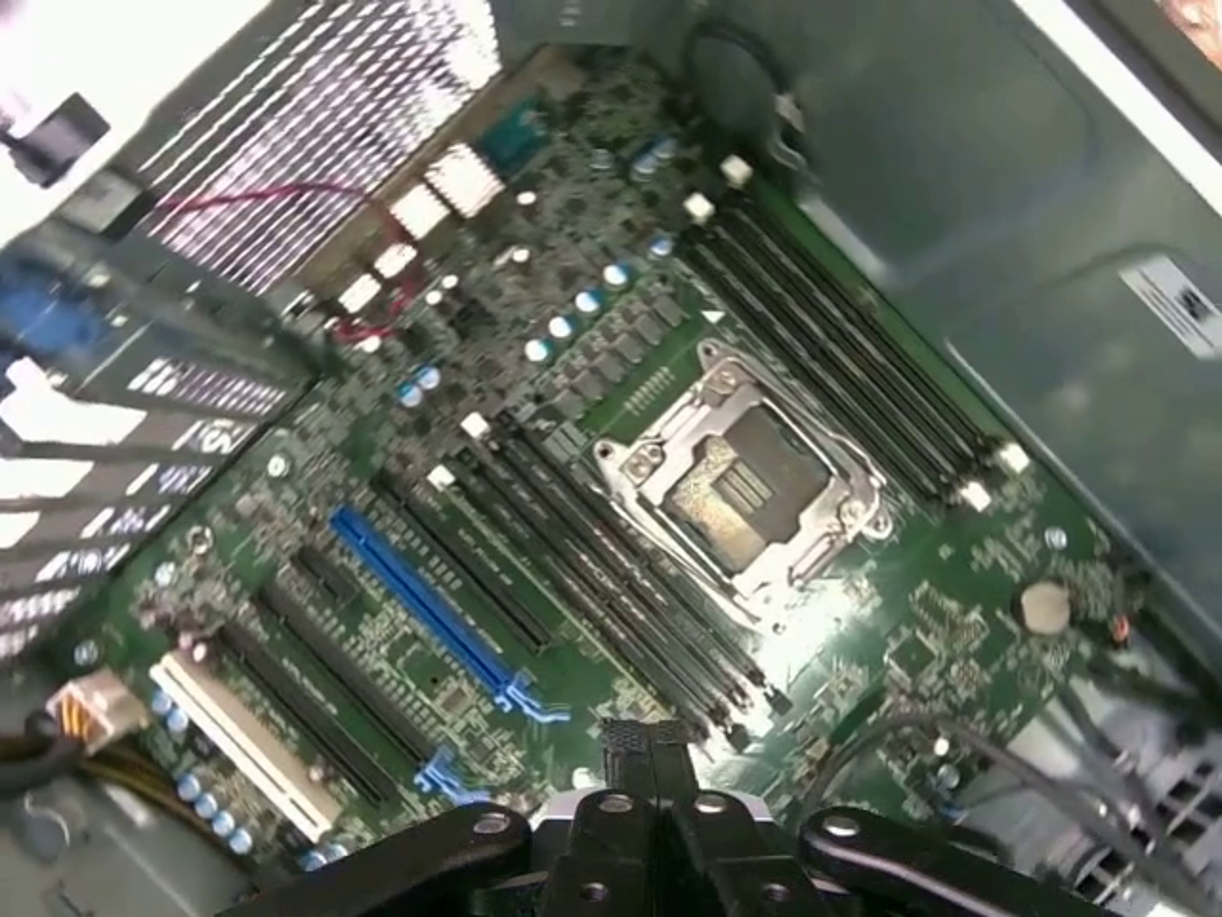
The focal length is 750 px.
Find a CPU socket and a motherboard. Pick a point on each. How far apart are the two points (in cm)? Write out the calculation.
CPU socket: at (739, 482), depth ≈ 28.9 cm
Motherboard: at (646, 469), depth ≈ 28.4 cm
Difference in the image plane ≈ 3.7 cm
Depth difference = 28.9 - 28.4 = 0.5 cm
Straight-line distance = √(difference in the image plane² + depth difference²) = √(3.7² + 0.5²) = 3.7 cm
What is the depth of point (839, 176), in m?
0.264
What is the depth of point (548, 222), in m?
0.292
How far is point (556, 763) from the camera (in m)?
0.287
